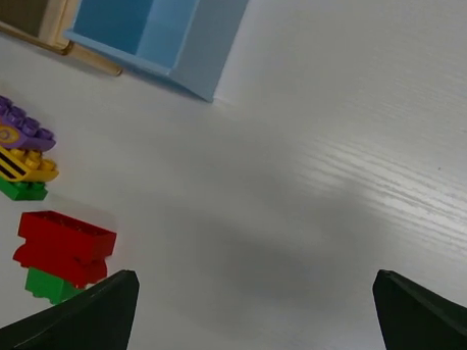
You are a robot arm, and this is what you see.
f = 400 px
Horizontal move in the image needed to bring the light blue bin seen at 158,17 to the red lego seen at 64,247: left.
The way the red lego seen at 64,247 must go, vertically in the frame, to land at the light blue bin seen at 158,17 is up.
